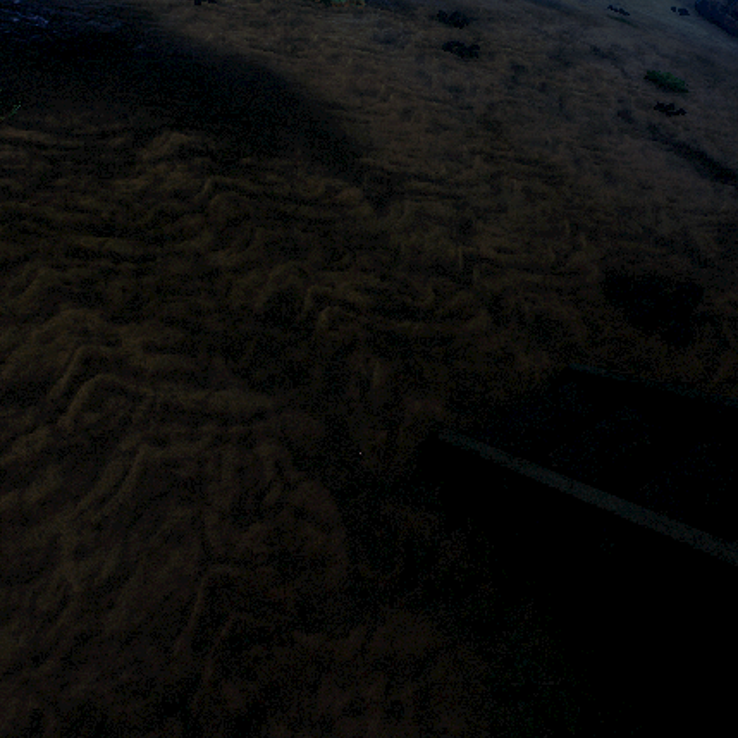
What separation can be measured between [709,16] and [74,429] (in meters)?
20.2

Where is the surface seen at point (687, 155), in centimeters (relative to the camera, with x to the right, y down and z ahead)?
(408, -272, 725)

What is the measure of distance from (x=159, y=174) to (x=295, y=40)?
3785 mm

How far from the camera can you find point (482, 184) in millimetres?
5258

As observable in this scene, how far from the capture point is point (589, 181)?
5.90m

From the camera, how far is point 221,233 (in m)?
3.84

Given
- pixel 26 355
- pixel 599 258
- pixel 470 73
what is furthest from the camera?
pixel 470 73

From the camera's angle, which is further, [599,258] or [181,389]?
[599,258]

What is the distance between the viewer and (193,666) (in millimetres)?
1973

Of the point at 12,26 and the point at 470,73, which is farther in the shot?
the point at 470,73

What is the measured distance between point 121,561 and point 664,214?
19.2 feet

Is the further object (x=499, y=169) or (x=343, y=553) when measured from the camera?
(x=499, y=169)

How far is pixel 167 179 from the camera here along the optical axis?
4095 mm

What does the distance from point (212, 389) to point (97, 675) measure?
138 centimetres

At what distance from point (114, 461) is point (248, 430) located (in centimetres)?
62

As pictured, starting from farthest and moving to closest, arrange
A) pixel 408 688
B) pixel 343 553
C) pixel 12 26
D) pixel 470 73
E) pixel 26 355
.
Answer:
pixel 470 73 > pixel 12 26 > pixel 26 355 > pixel 343 553 > pixel 408 688

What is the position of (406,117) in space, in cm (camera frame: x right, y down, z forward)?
(40, -266, 600)

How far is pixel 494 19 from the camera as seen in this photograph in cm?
974

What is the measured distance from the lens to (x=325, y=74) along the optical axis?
6.31 metres

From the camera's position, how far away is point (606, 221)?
17.4 feet

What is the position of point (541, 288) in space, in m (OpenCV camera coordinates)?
(1.32, -0.61, 4.28)

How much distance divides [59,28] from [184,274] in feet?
12.9

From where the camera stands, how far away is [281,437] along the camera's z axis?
2.76 m
